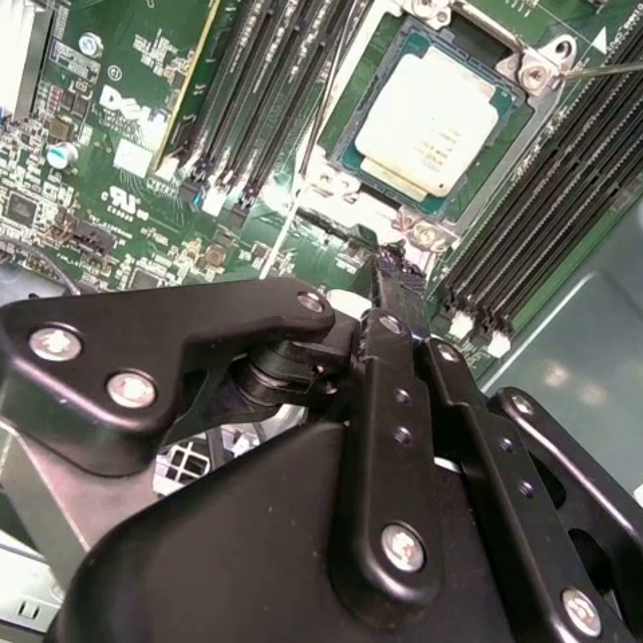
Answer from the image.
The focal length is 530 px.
Operator: To slide the cpu toward the centre of the photo, which side of it should I push, right or left?
Robot: right
Operator: If air were blown at the cpu from the photo's middle outward, which way would the cpu be pushed, left or right?
Robot: right
